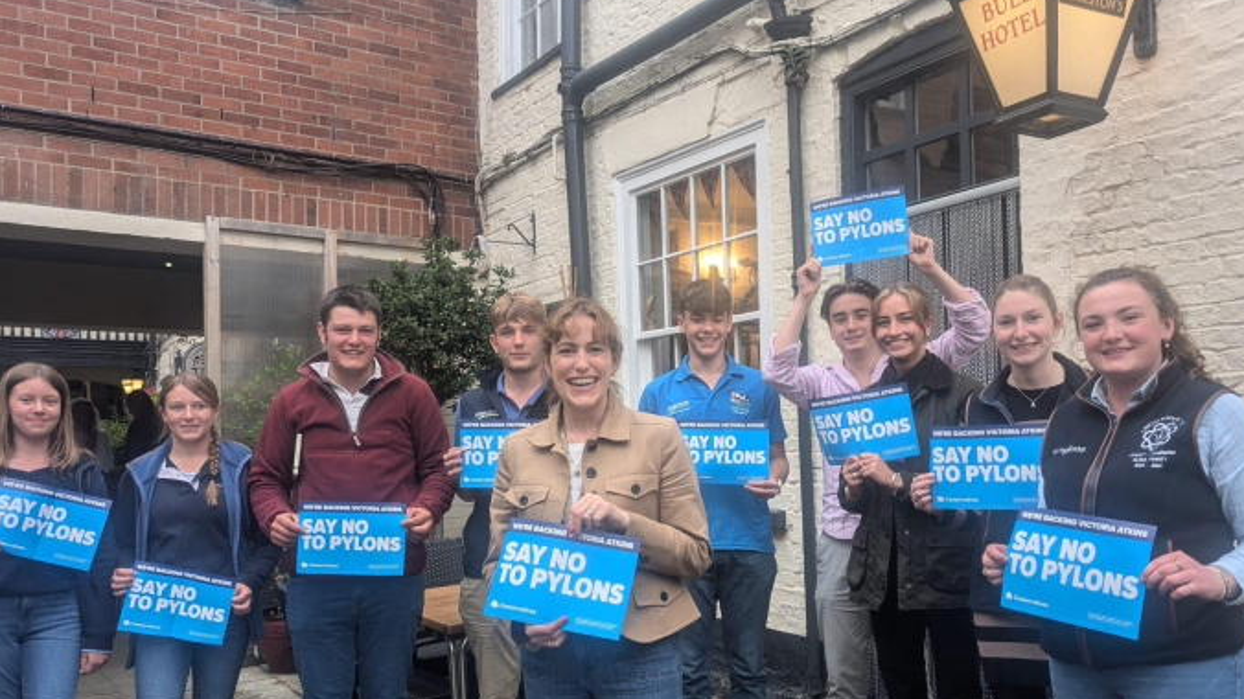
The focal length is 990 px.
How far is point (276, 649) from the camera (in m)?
6.611
